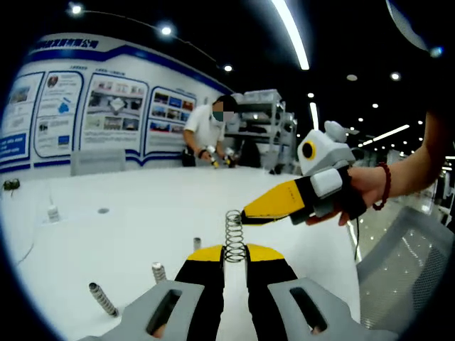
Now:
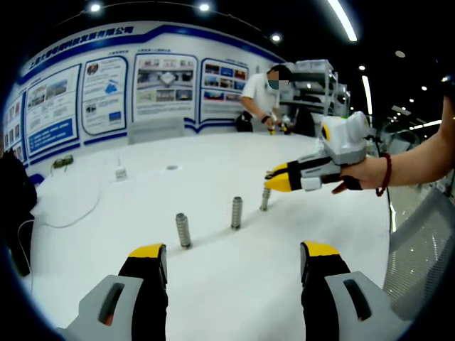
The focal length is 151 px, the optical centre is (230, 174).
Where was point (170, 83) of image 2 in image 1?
[119, 110]
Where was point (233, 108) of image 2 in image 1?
[178, 141]
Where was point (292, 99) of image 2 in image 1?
[238, 131]
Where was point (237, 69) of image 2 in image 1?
[185, 100]
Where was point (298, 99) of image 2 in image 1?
[243, 131]
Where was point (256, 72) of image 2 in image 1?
[203, 103]
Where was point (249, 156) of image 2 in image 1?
[187, 196]
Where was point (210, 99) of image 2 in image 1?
[155, 131]
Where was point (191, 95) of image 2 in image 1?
[137, 125]
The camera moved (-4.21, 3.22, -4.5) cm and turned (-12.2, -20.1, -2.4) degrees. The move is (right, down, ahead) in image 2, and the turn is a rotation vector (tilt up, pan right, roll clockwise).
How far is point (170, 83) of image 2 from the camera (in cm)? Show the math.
Match in image 1: (119, 110)
Lens distortion: too large to triangulate
Depth by eye ≈ 173.0 cm
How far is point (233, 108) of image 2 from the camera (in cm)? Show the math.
Match in image 1: (178, 141)
Lens distortion: too large to triangulate
Depth by eye ≈ 252.6 cm
